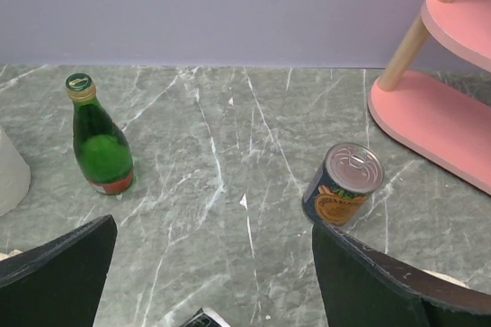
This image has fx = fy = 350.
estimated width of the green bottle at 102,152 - 6 centimetres.
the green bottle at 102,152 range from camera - 42 centimetres.
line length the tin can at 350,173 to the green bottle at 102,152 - 30 centimetres.
